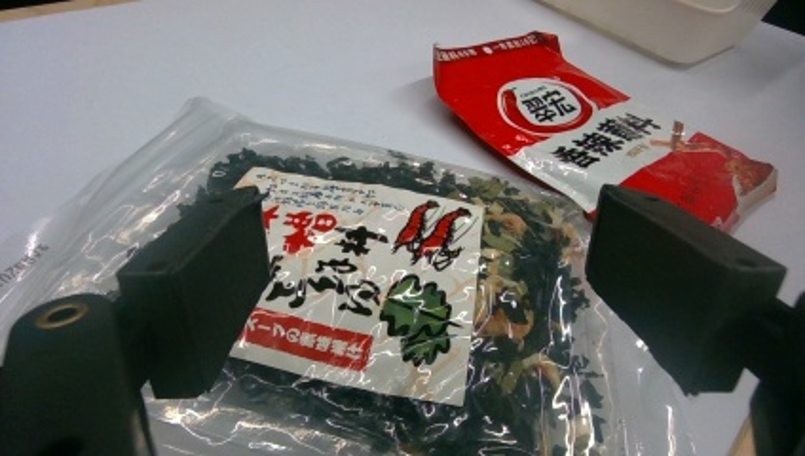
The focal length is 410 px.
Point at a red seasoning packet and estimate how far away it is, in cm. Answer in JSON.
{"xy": [585, 139], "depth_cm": 27.3}
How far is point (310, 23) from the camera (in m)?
0.368
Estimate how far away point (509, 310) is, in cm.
16.3
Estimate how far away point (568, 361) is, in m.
0.157
